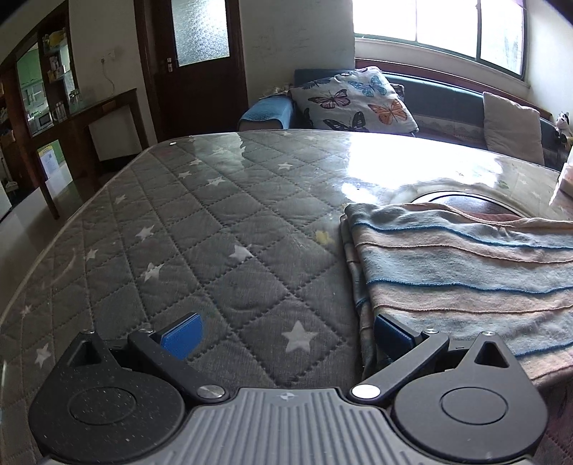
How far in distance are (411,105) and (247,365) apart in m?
1.846

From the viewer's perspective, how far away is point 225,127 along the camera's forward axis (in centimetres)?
194.6

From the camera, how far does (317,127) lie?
129.5 cm

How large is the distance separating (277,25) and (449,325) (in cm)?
197.0

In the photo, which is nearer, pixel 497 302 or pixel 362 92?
pixel 497 302

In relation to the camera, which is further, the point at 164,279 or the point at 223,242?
the point at 223,242

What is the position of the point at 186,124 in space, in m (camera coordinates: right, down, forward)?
(-0.876, -1.088, 1.975)

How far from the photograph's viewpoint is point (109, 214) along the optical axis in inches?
12.43

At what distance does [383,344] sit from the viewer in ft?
0.398

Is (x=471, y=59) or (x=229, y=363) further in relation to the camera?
(x=471, y=59)

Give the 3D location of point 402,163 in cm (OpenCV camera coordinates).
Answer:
(17.7, -13.8, 37.5)

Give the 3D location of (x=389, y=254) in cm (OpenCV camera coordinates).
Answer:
(8.4, 0.3, 21.4)

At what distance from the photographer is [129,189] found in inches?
14.40

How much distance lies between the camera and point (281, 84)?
1.592 meters

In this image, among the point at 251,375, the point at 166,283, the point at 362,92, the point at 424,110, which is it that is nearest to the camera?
the point at 251,375

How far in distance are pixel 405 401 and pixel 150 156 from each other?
56.8cm

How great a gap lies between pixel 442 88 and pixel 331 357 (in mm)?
1920

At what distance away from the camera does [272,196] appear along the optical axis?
30.9cm

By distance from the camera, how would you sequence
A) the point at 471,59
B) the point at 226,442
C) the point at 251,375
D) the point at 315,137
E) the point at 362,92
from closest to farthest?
the point at 226,442, the point at 251,375, the point at 315,137, the point at 362,92, the point at 471,59

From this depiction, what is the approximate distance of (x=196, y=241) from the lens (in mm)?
258

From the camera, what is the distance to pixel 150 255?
245 mm

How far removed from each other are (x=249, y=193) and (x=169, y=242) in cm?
11.6

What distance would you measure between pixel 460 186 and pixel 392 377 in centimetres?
36.6
